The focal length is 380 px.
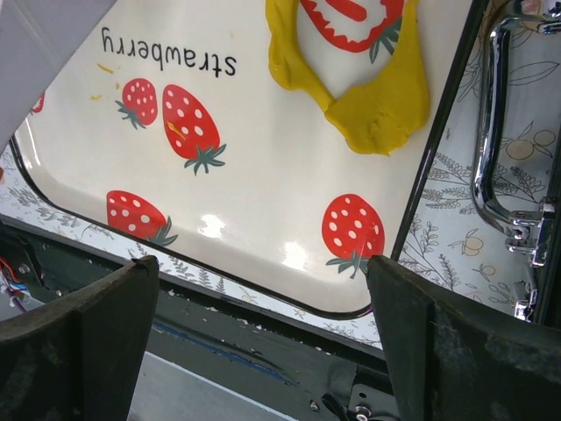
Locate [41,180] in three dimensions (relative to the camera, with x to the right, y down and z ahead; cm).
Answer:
(-23.6, -3.0, 36.2)

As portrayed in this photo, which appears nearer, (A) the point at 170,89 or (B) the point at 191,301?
(A) the point at 170,89

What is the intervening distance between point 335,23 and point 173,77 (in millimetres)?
114

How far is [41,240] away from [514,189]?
0.480 meters

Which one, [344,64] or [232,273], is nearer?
[344,64]

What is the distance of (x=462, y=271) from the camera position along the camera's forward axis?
0.781 ft

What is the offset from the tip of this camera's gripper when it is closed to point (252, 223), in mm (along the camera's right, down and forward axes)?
(-15, -10, 137)

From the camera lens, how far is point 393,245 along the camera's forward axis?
0.764 feet

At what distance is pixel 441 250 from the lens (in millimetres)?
236

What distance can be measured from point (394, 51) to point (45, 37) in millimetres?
164

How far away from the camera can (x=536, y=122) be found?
184 millimetres

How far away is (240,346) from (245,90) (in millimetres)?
254

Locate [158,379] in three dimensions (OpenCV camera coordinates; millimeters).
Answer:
(-161, 223, 488)

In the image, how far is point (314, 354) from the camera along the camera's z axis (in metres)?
0.333

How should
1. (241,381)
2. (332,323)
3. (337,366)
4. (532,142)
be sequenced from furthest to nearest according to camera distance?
(241,381)
(337,366)
(332,323)
(532,142)

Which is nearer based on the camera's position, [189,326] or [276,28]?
[276,28]

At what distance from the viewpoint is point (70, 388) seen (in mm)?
80

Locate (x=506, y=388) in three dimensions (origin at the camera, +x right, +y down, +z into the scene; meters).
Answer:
(0.038, 0.030, 0.064)

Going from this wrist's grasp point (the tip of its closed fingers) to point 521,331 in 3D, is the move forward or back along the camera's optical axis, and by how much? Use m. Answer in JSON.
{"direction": "back", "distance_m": 0.074}

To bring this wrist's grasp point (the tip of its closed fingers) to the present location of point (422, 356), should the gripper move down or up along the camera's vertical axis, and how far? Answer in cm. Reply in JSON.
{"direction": "down", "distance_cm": 1.7}

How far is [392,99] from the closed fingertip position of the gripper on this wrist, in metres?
0.109

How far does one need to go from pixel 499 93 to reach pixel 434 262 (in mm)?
109

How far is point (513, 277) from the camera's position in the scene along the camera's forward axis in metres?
0.226

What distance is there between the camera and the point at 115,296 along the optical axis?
0.104 m

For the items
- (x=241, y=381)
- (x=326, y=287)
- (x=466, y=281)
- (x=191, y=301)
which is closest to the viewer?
(x=466, y=281)

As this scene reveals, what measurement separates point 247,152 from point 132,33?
10.9 centimetres

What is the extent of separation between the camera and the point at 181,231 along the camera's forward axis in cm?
32.2
